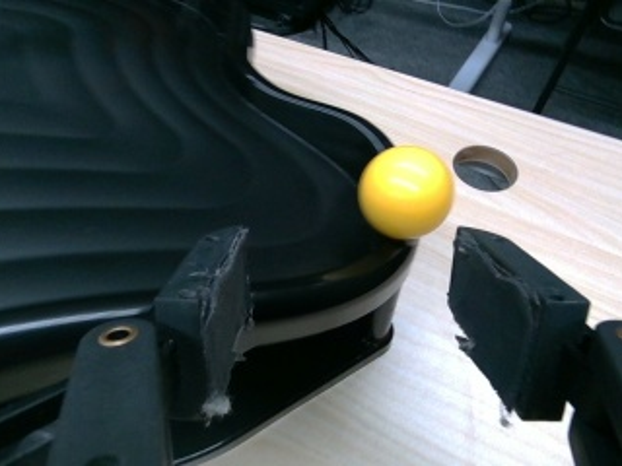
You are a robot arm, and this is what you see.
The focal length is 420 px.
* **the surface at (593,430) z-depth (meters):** 0.064
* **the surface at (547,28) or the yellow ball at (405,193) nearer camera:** yellow ball at (405,193)
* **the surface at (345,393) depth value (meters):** 0.235
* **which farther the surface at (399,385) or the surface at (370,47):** surface at (370,47)
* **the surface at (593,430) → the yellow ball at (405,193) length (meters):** 0.110
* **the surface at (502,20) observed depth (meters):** 1.436
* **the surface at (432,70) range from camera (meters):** 1.455
